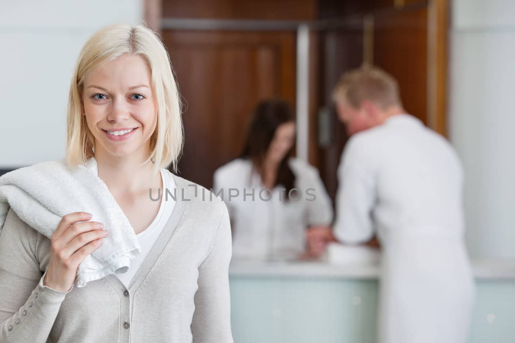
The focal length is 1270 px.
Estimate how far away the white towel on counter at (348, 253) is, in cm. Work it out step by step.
Endpoints: (325, 253), (379, 258)
Actual size ≈ 20.2 cm
Size in the image = √((379 - 325)² + (258 - 253)²) = 54 px
Distance = focal length · actual size / size in the image = 1270 · 20.2 / 54 = 475.1 cm
